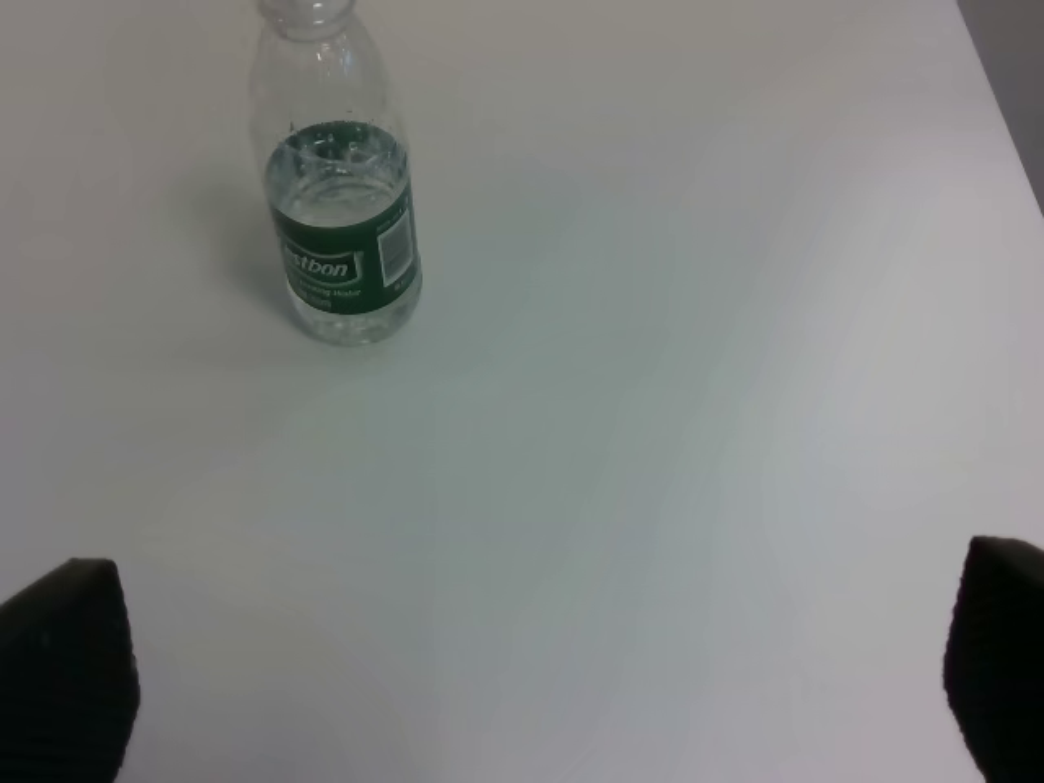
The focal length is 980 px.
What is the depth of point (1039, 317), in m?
0.45
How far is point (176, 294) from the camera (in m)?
0.44
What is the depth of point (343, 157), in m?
0.36
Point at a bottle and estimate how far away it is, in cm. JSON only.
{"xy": [328, 137], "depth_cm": 35.8}
